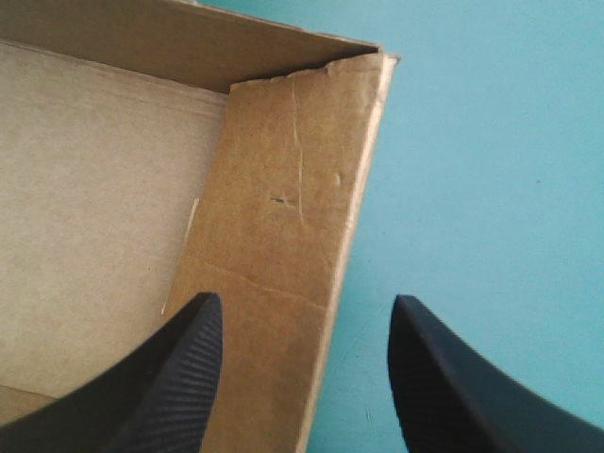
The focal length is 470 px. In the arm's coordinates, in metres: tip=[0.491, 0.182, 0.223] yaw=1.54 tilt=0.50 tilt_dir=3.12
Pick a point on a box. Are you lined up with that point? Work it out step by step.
Box: at (187, 142)
Going straight down, the gripper lands at: (303, 298)
Error right in the image ~ -0.067 m
Error up in the image ~ 0.084 m
Image right, in the arm's axes = (cos(yaw), sin(yaw)) = (cos(1.54), sin(1.54)) = (0.031, 1.000)
Image up, in the arm's axes = (-sin(yaw), cos(yaw)) = (-1.000, 0.031)
Move = error right * image right + error up * image up = -0.067 * (0.031, 1.000) + 0.084 * (-1.000, 0.031) = (-0.086, -0.064) m
Target = tip + move = (0.491, 0.182) + (-0.086, -0.064) = (0.405, 0.118) m
Length of the move = sqrt((-0.086)**2 + (-0.064)**2) = 0.107 m
Lined up (within 0.02 m)? 0.107 >= 0.02, so no
